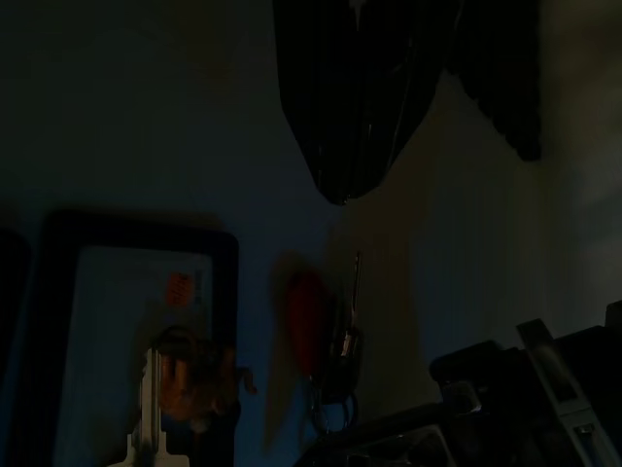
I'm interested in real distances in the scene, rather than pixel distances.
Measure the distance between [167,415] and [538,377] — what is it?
136 mm

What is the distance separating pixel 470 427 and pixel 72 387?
14.2cm

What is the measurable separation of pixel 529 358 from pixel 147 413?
0.144 m

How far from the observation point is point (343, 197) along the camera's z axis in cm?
10.0

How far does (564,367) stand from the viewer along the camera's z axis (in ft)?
0.459

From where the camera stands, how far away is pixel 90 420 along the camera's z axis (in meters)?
0.126

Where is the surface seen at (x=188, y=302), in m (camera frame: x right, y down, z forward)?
(-0.049, 0.025, 0.153)

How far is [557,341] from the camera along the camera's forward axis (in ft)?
0.496

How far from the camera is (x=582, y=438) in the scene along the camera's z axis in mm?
130

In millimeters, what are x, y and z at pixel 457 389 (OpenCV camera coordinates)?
(58, 60, 153)

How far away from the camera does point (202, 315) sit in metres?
0.156

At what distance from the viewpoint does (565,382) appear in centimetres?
13.7

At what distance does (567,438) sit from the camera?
0.132 m

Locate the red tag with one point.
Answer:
[306, 326]

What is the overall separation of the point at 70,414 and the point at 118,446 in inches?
0.76
